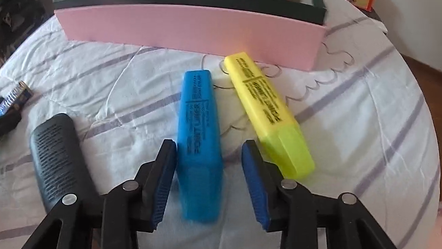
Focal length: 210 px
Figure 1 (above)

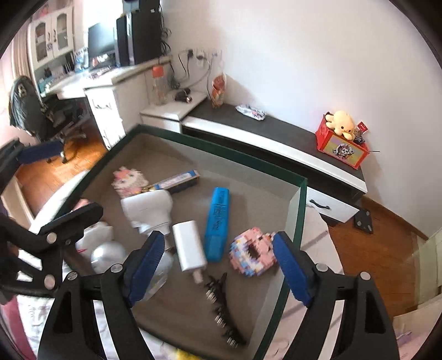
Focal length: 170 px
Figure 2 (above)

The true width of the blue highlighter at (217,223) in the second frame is 3 centimeters.
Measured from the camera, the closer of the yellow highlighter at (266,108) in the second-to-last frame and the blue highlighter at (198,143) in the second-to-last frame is the blue highlighter.
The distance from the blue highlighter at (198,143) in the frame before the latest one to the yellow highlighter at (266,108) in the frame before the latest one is 5 centimeters.
